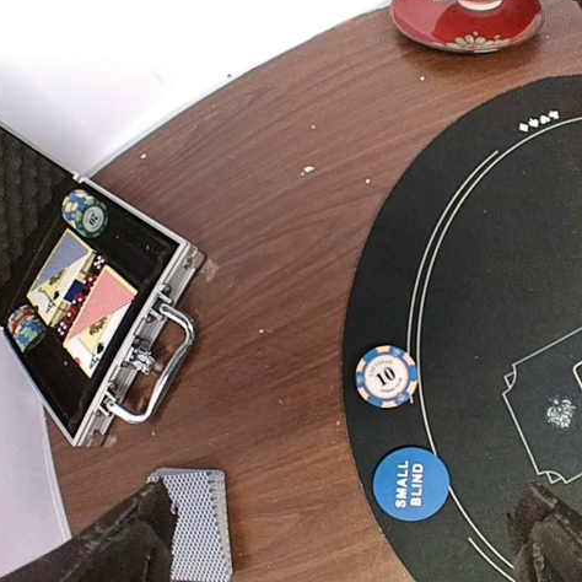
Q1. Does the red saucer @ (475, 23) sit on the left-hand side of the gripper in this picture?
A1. no

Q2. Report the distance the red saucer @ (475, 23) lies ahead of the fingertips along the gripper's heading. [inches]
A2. 14.2 in more.

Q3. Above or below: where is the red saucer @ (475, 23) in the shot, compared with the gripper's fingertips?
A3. In the shot, the red saucer @ (475, 23) is above the gripper's fingertips.

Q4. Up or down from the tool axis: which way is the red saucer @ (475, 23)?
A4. The gripper should go up.

